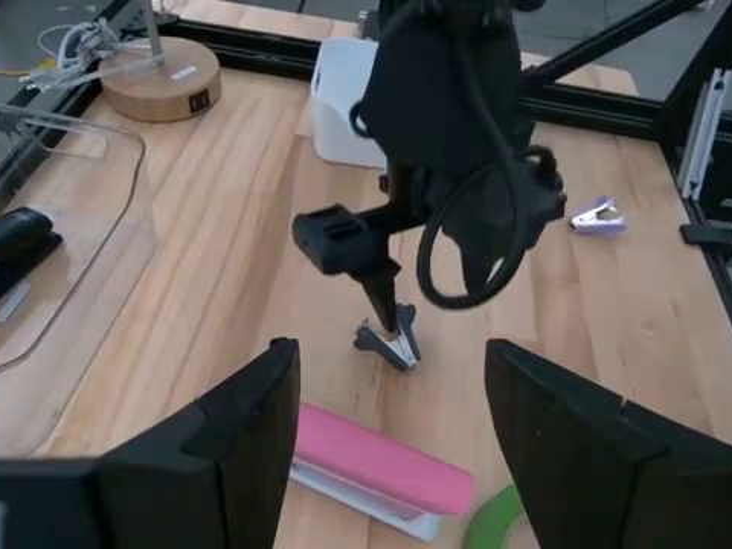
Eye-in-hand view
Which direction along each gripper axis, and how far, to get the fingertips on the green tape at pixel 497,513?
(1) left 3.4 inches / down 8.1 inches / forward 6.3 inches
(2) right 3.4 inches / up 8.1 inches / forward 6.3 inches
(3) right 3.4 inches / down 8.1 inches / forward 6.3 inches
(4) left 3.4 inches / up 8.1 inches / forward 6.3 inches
(3) right 3.4 inches / down 8.1 inches / forward 6.3 inches
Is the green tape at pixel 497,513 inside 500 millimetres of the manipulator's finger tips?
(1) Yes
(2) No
(1) Yes
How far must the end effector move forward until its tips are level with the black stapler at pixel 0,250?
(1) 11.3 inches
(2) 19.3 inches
(1) 11.3 inches
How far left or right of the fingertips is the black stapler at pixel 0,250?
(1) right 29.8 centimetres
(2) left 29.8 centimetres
(2) left 29.8 centimetres
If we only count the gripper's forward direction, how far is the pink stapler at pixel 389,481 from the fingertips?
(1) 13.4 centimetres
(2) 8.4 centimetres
(1) 13.4 centimetres
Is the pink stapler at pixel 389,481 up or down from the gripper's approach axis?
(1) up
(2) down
(2) down
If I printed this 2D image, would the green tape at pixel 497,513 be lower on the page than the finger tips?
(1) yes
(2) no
(1) yes
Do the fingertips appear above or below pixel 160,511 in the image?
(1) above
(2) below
(1) above
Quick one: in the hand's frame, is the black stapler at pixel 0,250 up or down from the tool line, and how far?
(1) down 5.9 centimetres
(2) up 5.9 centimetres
(1) down 5.9 centimetres
